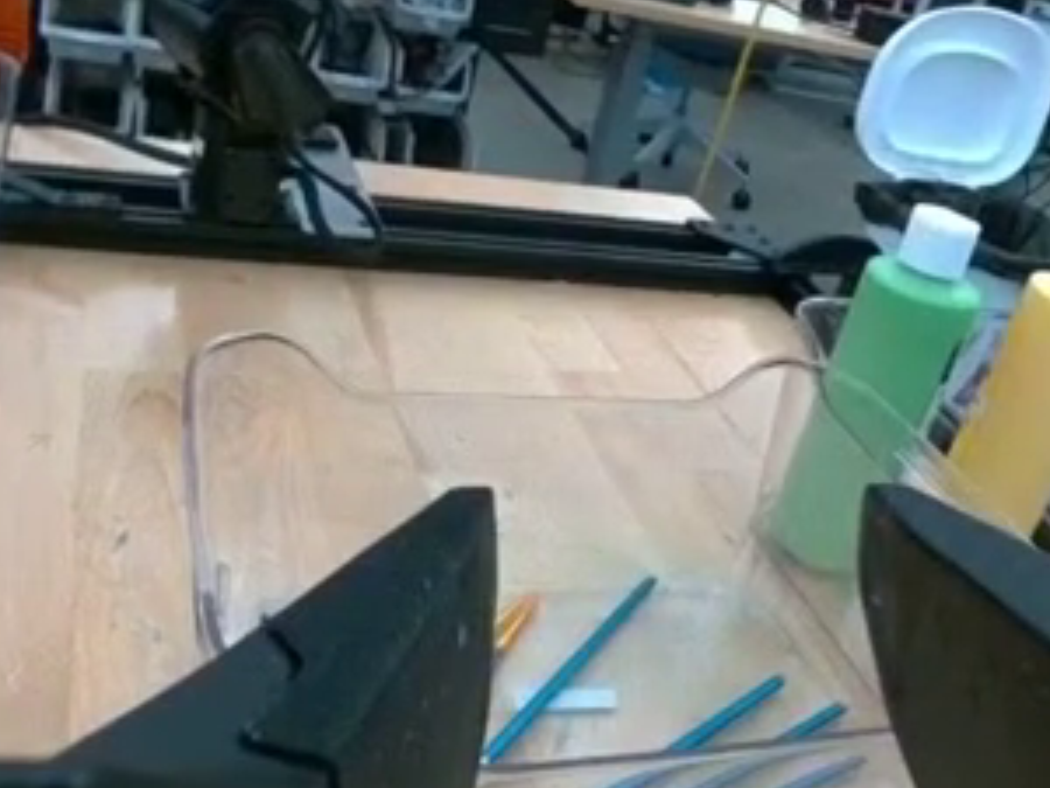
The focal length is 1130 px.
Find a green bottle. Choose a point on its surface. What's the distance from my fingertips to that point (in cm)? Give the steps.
Where the fingertips would meet: pixel (675, 526), depth ≈ 10.9 cm
Green bottle: pixel (915, 309), depth ≈ 45.1 cm
Forward = object depth - fingertip depth = 45.1 - 10.9 = 34.2 cm
Right of the fingertips ≈ 12.9 cm
Down from the fingertips ≈ -2.8 cm
Distance = √(forward² + right² + down²) = √(34.2² + 12.9² + (-2.8)²) = 36.7 cm
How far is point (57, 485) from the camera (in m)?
0.443
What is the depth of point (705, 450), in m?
0.586
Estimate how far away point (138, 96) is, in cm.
214.2
